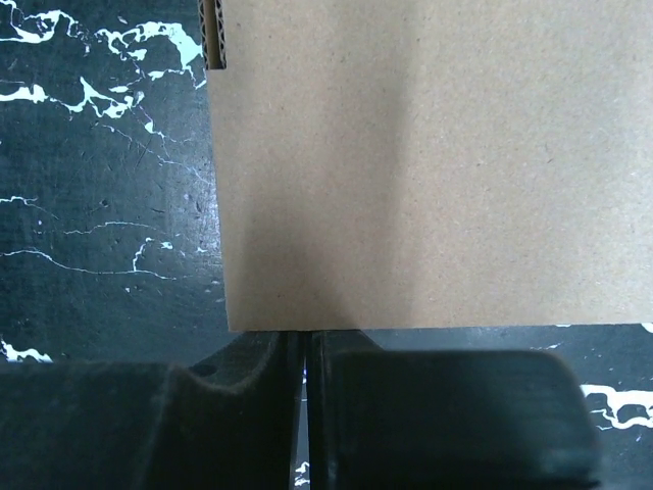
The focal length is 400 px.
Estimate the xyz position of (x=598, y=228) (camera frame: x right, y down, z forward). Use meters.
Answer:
(0.068, -0.005, 0.100)

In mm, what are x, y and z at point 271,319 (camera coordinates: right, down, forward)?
(-15, 18, 106)

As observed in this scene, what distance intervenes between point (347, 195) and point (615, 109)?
0.065 metres

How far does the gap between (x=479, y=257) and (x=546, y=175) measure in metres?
0.025

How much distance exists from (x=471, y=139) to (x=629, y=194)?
0.140ft

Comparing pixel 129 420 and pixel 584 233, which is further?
pixel 584 233

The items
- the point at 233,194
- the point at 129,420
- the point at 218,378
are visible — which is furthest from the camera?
the point at 233,194

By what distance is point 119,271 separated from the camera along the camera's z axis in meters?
0.159

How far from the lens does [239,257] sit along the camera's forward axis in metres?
0.101

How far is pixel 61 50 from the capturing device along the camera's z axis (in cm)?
13.9

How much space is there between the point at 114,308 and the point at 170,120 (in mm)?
79

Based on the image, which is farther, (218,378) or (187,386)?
(218,378)

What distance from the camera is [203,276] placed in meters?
0.160

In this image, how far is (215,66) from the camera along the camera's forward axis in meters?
0.085

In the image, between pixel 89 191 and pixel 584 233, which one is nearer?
pixel 584 233

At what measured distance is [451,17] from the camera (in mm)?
86

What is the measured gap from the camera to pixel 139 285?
0.528 ft

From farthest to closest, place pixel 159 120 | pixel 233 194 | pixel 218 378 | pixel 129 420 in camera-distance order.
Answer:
pixel 159 120, pixel 233 194, pixel 218 378, pixel 129 420

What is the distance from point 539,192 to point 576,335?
0.100m

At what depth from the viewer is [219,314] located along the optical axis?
16.4cm

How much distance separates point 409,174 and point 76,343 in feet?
0.511

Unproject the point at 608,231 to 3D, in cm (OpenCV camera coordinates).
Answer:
(7.1, -0.4, 10.0)

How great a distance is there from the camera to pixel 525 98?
0.091 m
